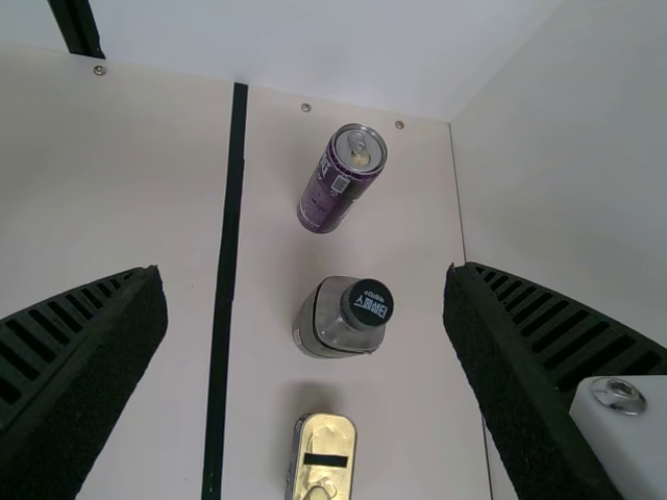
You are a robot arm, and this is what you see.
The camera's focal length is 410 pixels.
The point at 494,122 sits 53.2cm from the camera.
The point at 88,376 appears at a camera distance of 7.5cm.
The photo places the point at 624,403 at a depth of 6.0cm.
The depth at the black cap near 369,303 is 31.9cm.
The depth at the point at 298,70 is 52.7cm.
The vector from the black cap near 369,303 to the point at 455,178 has a length of 35.2cm.
The estimated depth of the point at 266,153 from the camera is 52.3cm.
Seen from the camera, the point at 455,178 lies at a depth of 60.1cm.
